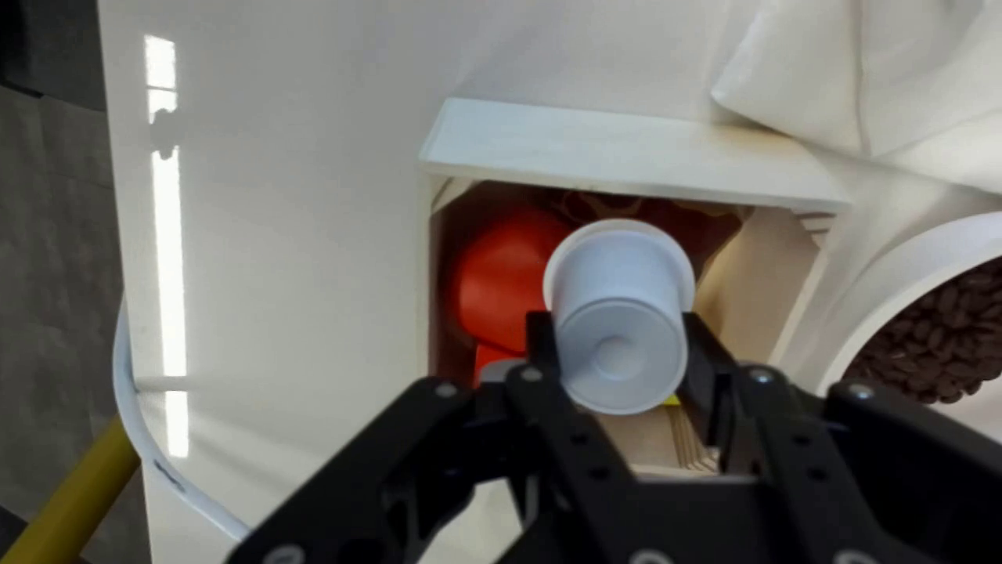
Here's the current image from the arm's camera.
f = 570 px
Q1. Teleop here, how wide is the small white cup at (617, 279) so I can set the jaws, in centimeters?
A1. 3.4

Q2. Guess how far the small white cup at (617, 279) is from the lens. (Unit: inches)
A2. 6.2

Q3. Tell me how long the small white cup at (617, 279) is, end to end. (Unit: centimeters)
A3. 6.1

